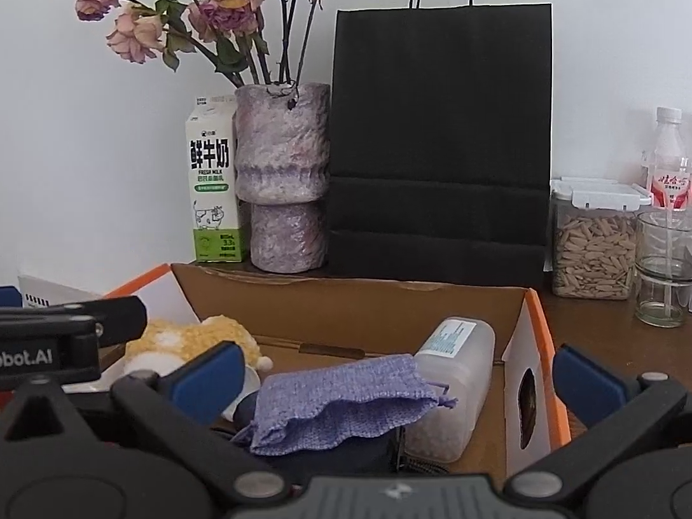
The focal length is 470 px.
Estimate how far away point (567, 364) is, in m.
0.118
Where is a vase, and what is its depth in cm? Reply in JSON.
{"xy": [280, 157], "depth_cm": 55.1}
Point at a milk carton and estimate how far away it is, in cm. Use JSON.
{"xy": [221, 231], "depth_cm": 63.0}
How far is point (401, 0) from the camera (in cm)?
57.9
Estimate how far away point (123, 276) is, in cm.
83.8
